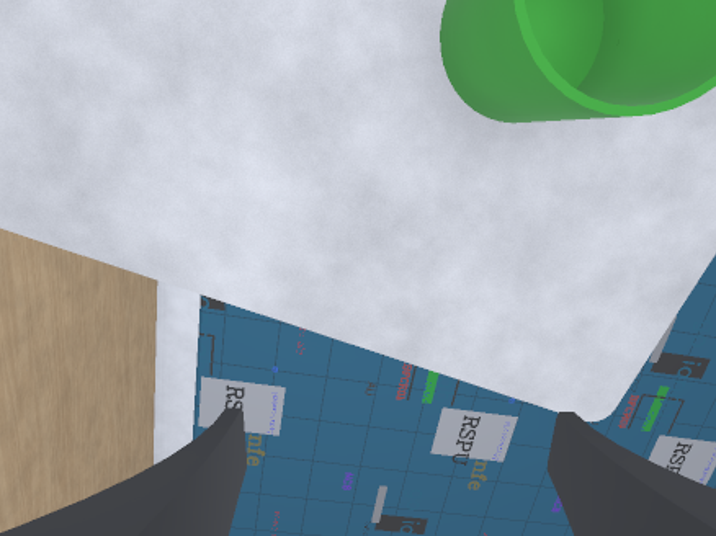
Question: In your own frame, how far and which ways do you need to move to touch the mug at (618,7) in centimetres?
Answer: 10.9 cm right, 11.9 cm up, 15.3 cm forward.

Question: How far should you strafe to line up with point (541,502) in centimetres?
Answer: 12.0 cm right.

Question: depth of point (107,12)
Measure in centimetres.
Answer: 21.5 cm.

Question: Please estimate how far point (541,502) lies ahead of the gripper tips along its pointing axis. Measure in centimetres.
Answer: 17.0 cm.

